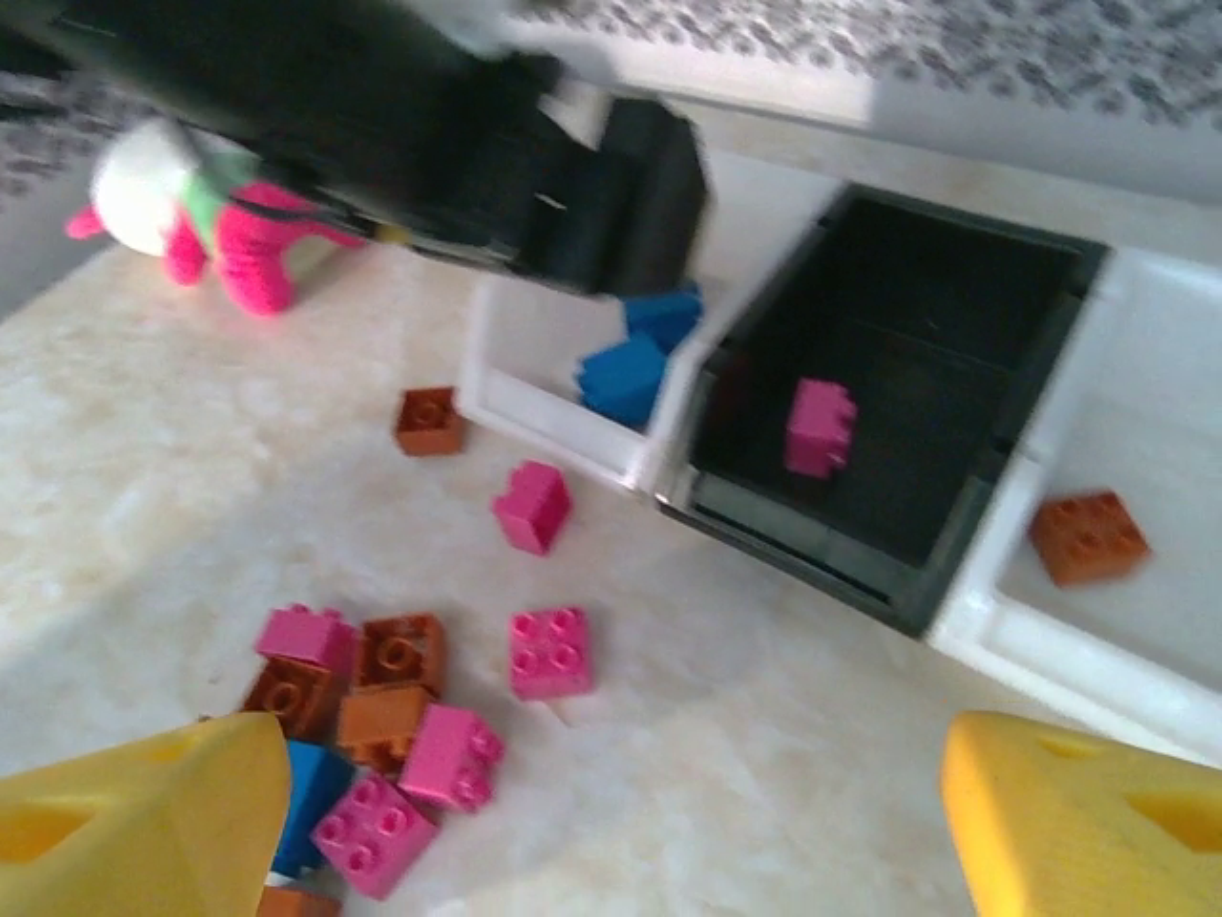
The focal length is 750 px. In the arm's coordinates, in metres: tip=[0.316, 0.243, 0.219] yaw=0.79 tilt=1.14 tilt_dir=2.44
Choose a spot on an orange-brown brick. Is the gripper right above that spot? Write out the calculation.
Orange-brown brick: at (1089, 541)
Spot straight below the gripper: below the image
Gap right in the image: about 0.161 m
Gap up in the image: about 0.131 m
Image right, in the arm's axes = (cos(yaw), sin(yaw)) = (cos(0.79), sin(0.79)) = (0.704, 0.710)
Image up, in the arm's axes = (-sin(yaw), cos(yaw)) = (-0.710, 0.704)
Move = gap right * image right + gap up * image up = 0.161 * (0.704, 0.710) + 0.131 * (-0.710, 0.704) = (0.020, 0.207) m
New position = tip + move = (0.316, 0.243) + (0.020, 0.207) = (0.336, 0.450) m
Length of the move = sqrt(0.020^2 + 0.207^2) = 0.208 m
Lined up (within 0.02 m)? 0.208 >= 0.02, so no
